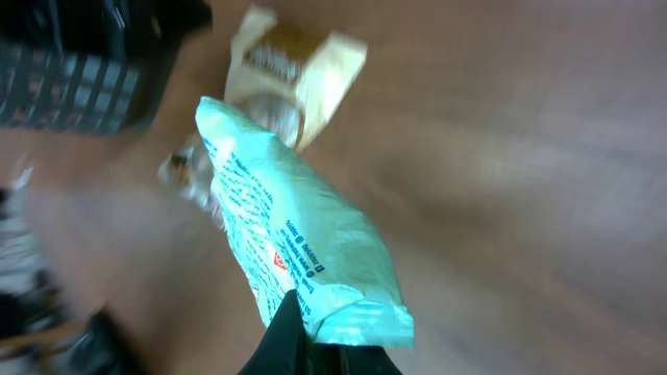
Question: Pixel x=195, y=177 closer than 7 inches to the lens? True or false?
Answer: False.

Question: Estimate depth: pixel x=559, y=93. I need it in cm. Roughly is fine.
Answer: It's roughly 23 centimetres from the lens.

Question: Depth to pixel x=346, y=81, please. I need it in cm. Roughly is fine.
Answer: The depth is 31 centimetres.

